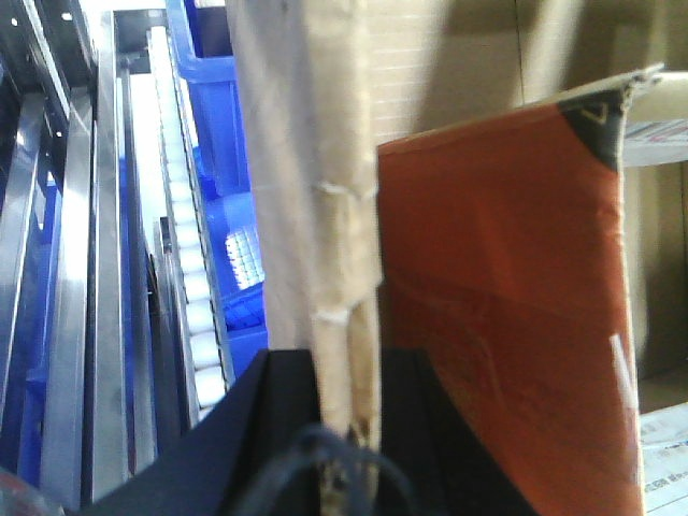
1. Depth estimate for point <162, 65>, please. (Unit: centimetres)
73.8 centimetres
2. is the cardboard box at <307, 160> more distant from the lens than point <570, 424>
Nope
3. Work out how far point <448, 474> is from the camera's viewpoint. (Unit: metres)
0.071 metres
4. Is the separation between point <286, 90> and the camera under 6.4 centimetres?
Nope
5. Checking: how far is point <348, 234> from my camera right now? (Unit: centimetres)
8.2 centimetres
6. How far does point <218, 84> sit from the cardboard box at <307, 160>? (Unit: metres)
0.396 metres
